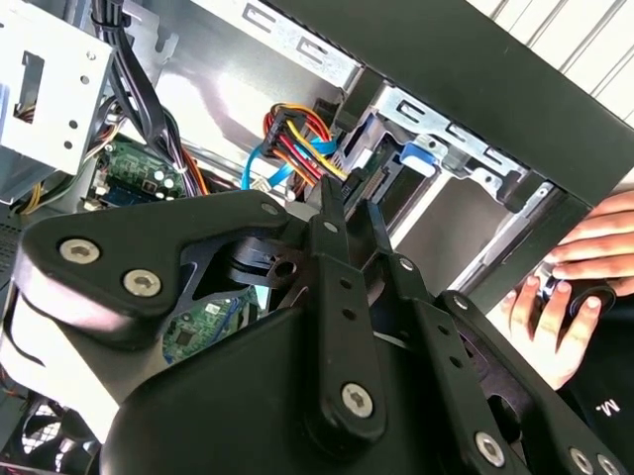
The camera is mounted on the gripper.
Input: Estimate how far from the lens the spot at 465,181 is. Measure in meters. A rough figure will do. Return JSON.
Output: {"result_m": 0.28}
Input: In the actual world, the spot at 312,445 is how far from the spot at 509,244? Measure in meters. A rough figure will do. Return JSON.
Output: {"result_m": 0.17}
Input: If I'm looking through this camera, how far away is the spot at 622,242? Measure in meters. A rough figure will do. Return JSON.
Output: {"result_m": 0.37}
